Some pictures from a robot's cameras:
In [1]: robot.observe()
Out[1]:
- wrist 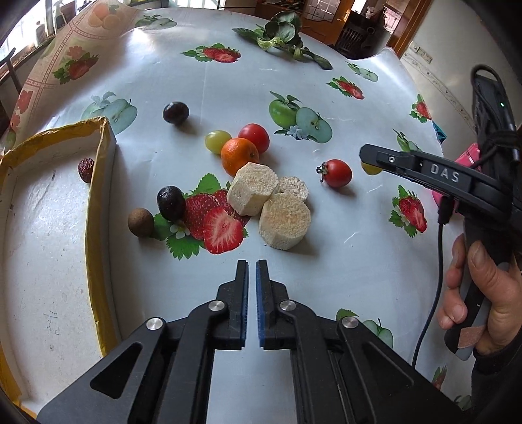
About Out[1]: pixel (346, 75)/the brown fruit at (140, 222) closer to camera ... the brown fruit at (140, 222)
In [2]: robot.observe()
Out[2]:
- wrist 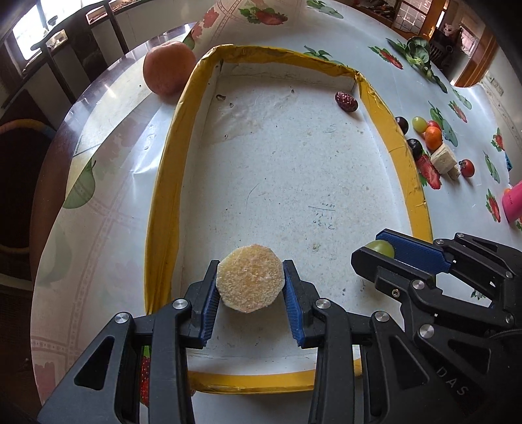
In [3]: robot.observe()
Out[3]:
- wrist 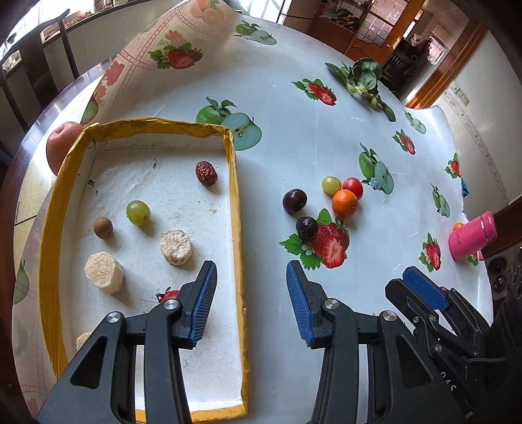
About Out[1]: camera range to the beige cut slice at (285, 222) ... 14.9 cm
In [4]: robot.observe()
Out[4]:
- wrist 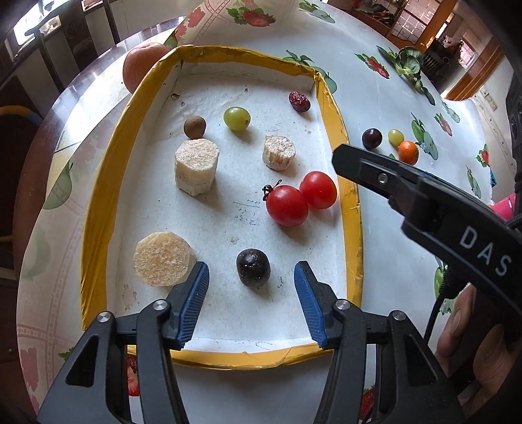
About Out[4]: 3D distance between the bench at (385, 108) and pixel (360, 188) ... 19.1 cm
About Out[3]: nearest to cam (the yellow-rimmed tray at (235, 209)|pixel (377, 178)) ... the yellow-rimmed tray at (235, 209)
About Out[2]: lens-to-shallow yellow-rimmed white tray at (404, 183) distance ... 13.8 cm
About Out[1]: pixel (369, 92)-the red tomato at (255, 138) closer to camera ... the red tomato at (255, 138)
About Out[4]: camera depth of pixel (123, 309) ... 12.1 cm
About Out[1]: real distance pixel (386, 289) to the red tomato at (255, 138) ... 20.0 cm
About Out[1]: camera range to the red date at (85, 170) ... 13.7 cm
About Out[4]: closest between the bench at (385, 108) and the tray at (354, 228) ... the tray
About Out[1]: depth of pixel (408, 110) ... 33.8 cm
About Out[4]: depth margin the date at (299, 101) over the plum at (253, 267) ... 6.7 cm
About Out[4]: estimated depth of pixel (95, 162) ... 15.7 cm
